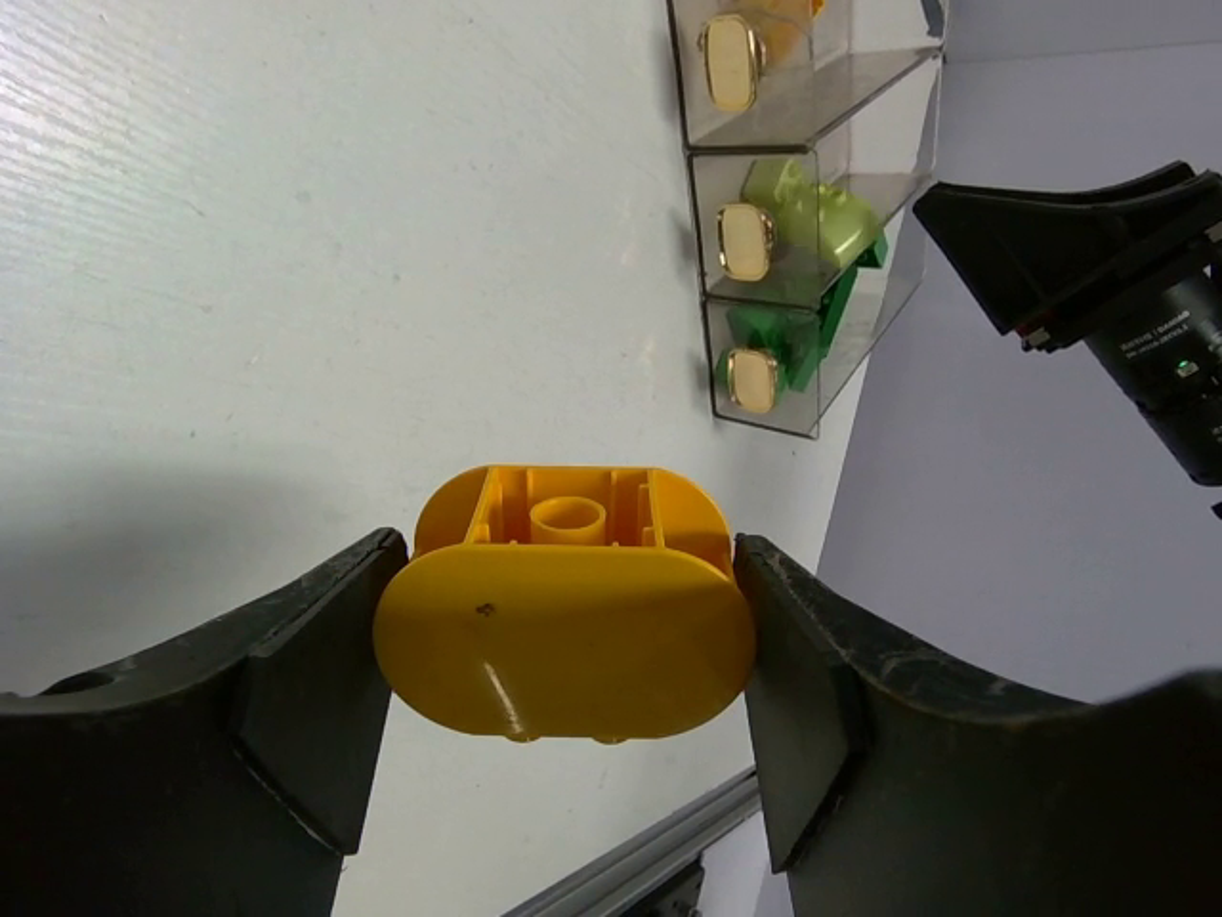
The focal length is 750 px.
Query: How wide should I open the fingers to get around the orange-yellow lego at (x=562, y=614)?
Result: 5.6 centimetres
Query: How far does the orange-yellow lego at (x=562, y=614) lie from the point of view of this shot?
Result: 11.4 centimetres
